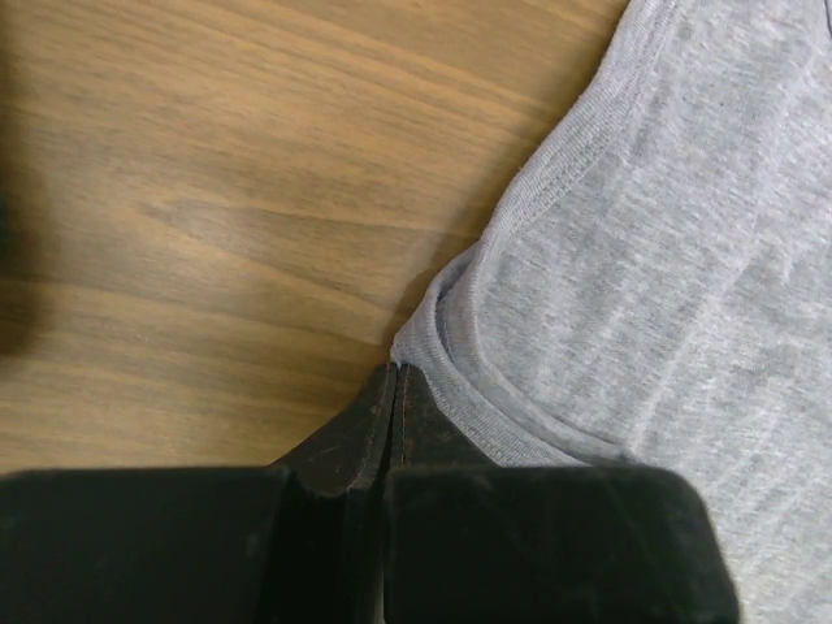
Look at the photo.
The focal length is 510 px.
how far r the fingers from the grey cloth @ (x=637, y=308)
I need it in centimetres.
Distance is 7.7 centimetres.

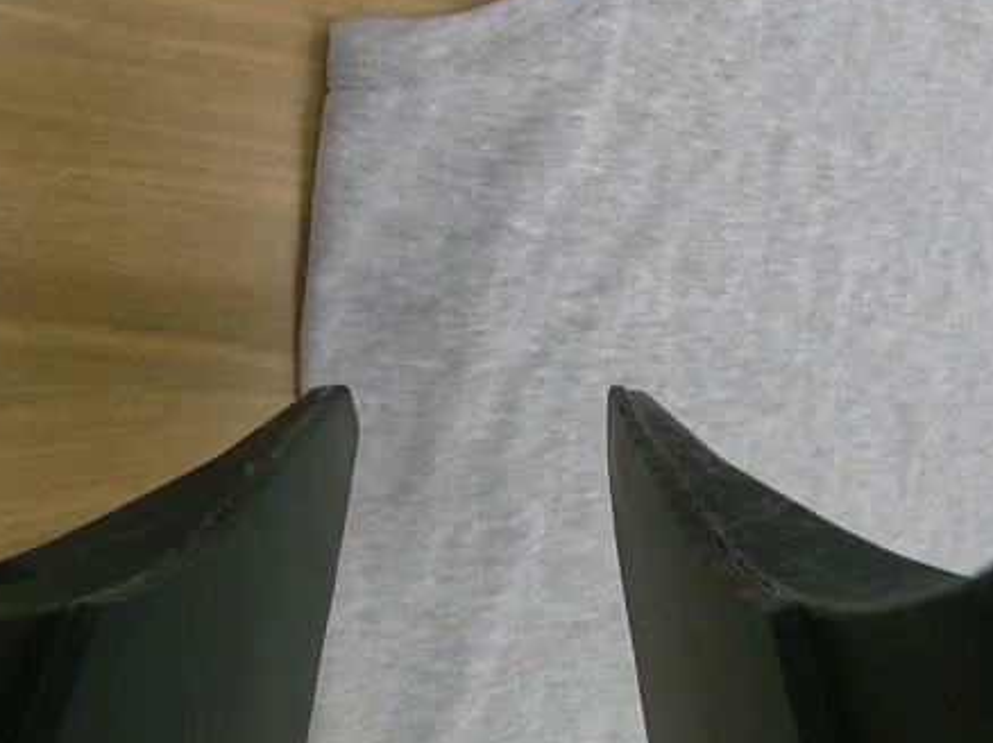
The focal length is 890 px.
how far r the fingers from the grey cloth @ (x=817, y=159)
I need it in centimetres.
Distance is 19.0 centimetres.

